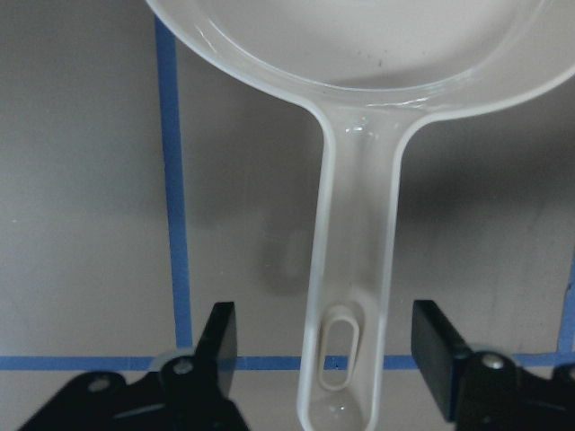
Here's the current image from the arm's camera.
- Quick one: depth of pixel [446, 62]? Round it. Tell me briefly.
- 8 inches from the camera.
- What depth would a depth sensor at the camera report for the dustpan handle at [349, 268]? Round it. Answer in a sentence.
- The depth is 7 inches.
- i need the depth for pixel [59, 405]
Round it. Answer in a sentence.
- I'd estimate 4 inches.
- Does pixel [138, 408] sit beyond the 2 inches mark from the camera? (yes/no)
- yes
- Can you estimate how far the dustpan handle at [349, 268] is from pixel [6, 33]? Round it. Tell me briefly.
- About 8 inches apart.
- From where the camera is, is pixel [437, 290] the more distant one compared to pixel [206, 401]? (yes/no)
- yes
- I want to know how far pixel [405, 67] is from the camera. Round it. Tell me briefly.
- 8 inches.
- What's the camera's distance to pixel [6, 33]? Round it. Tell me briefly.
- Close to 8 inches.
